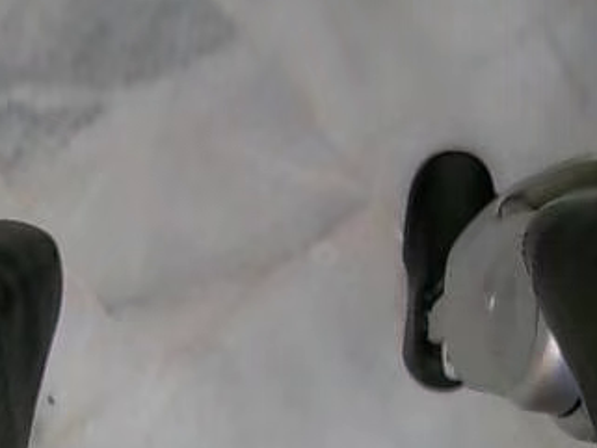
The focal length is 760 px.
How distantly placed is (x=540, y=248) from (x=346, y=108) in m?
0.521

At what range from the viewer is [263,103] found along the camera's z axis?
0.620 metres

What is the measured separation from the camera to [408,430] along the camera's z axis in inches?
25.12

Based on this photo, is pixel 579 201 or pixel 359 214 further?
pixel 359 214

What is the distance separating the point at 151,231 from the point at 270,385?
0.539ft

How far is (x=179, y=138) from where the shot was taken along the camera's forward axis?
0.629m

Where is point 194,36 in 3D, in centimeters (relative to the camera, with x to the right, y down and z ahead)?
(-8.6, -15.4, 61.7)

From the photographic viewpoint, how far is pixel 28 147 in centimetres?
64.3

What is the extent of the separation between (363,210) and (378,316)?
88 millimetres

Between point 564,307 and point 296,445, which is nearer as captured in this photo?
point 564,307

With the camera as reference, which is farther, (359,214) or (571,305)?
(359,214)

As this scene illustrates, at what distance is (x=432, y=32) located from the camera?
0.602 meters

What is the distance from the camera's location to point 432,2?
598 mm

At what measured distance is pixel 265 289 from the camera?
0.636m

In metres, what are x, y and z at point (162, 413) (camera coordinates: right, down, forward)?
(-0.117, 0.163, 0.651)

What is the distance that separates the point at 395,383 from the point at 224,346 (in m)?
0.145

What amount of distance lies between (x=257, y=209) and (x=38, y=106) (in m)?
0.209

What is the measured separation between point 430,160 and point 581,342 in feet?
1.736

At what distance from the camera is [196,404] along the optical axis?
2.129 feet

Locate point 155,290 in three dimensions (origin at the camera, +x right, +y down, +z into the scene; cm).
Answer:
(-12.2, 5.7, 64.4)

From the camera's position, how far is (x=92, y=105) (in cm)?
63.5
